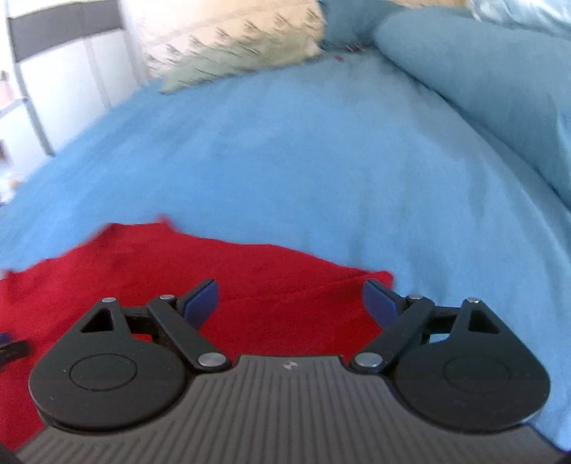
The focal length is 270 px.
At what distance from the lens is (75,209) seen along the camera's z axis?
35.9 cm

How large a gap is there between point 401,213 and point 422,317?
6.48 inches

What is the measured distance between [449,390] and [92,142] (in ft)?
3.357

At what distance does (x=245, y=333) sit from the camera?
6.23 inches

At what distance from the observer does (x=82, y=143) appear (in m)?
0.728

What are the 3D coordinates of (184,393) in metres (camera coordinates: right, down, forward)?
(-0.023, 0.036, 0.047)

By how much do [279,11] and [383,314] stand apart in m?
1.367

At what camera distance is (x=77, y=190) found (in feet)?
1.392

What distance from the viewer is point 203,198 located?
303mm

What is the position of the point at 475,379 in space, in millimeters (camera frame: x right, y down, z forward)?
(44, 35, 44)

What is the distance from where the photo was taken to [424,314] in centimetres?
7.9

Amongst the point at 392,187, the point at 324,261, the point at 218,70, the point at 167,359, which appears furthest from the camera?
the point at 218,70

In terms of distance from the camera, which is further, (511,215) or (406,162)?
(406,162)

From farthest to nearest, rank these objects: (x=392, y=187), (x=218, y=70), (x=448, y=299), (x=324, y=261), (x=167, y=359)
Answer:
1. (x=218, y=70)
2. (x=392, y=187)
3. (x=324, y=261)
4. (x=448, y=299)
5. (x=167, y=359)

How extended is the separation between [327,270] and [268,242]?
0.061 meters

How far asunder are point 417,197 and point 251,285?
0.172m

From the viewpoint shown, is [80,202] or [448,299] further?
[80,202]

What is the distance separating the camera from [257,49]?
34.09 inches

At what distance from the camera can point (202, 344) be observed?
0.066 m

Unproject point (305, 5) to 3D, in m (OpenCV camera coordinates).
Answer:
(0.074, -1.059, 0.924)

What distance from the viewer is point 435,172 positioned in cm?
25.7

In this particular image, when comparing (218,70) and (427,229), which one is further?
(218,70)

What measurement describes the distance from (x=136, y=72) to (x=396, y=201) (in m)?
1.578
